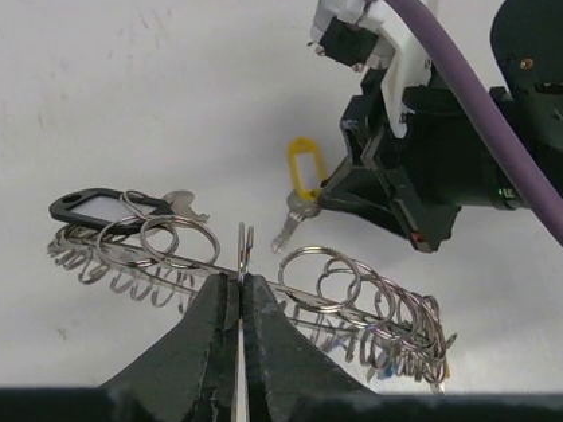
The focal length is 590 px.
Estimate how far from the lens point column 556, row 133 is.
23 centimetres
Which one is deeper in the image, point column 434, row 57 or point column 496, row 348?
Point column 496, row 348
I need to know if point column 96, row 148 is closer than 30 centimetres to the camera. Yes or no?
No
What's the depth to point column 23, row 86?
46 centimetres
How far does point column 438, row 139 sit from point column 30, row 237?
30 centimetres
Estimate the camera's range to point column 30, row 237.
42 centimetres
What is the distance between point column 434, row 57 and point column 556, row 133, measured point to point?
6 centimetres
